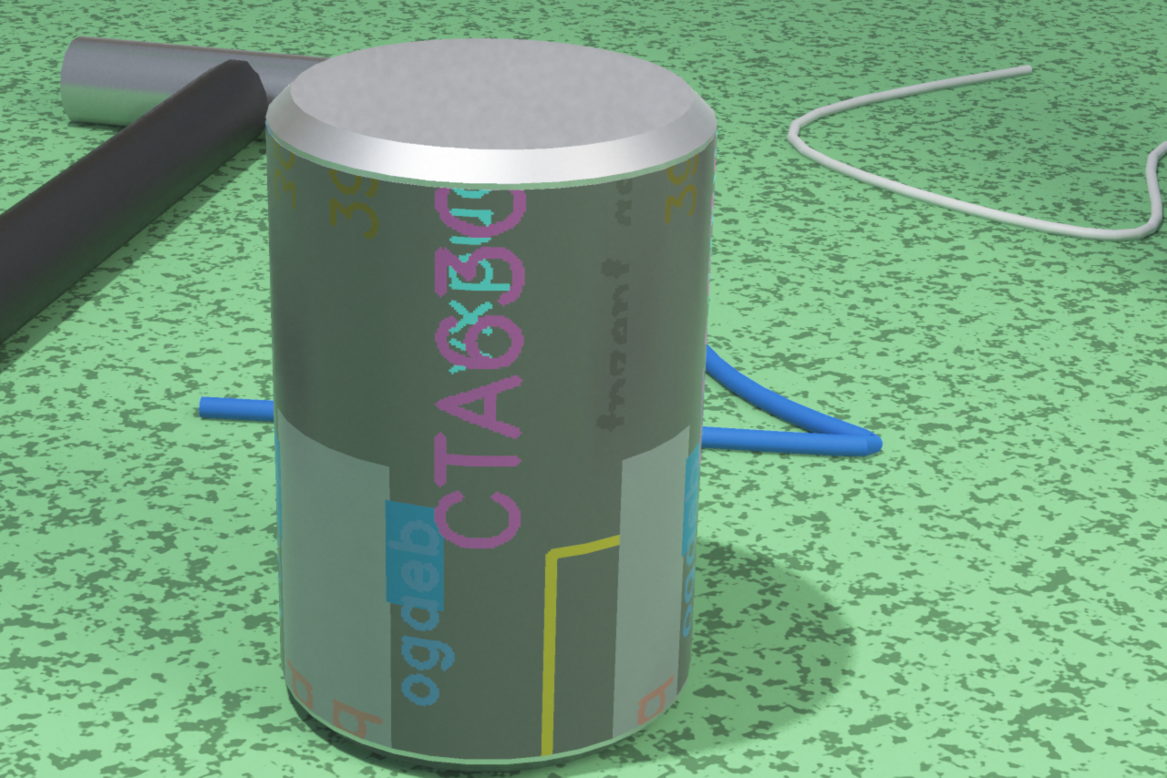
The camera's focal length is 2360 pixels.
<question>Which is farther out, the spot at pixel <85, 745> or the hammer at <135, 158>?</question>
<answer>hammer at <135, 158></answer>
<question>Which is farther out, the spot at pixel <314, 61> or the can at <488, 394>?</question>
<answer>spot at pixel <314, 61></answer>
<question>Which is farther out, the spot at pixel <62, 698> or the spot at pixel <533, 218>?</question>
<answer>spot at pixel <62, 698></answer>
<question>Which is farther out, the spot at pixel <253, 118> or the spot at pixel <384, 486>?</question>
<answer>spot at pixel <253, 118></answer>
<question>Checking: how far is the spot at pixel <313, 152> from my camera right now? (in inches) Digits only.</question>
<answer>14.4</answer>
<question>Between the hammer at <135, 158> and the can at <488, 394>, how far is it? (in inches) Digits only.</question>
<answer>11.4</answer>
